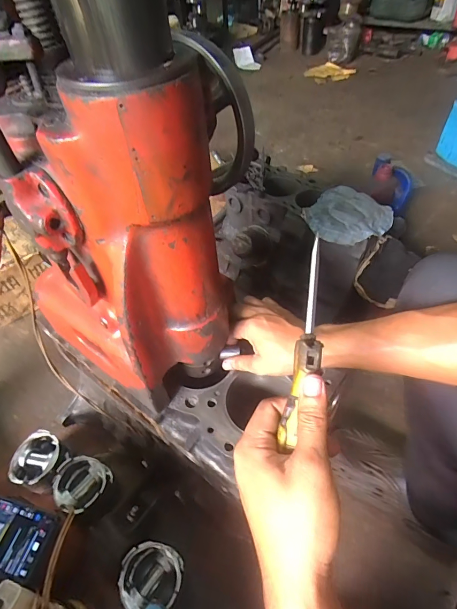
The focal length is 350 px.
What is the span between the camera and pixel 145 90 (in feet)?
0.657

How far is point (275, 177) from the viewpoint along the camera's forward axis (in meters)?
0.881

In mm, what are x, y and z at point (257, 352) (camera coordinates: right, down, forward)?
(36, 60, 431)

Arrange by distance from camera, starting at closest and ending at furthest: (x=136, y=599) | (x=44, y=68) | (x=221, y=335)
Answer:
(x=44, y=68) < (x=221, y=335) < (x=136, y=599)

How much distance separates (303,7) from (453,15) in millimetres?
840

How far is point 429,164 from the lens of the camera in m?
1.346

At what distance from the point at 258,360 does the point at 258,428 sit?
0.564 ft

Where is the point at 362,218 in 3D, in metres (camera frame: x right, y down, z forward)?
(0.281, -0.180, 0.725)

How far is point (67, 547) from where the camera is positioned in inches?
21.81

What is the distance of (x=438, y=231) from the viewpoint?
1.074 m

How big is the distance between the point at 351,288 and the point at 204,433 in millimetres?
499

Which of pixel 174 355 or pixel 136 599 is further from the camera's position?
pixel 136 599

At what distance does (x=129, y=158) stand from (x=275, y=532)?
0.254 metres

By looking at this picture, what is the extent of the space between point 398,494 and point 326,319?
1.224 ft

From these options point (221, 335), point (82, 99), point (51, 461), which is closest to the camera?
point (82, 99)

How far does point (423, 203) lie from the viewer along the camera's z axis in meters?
1.167

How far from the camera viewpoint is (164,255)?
29.4 cm

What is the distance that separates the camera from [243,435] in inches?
10.20

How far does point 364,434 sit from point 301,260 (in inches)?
15.52

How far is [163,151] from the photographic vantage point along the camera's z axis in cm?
22.4

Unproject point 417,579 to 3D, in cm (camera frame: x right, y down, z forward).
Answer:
(30.4, 44.3, 55.7)

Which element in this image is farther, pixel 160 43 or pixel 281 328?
pixel 281 328
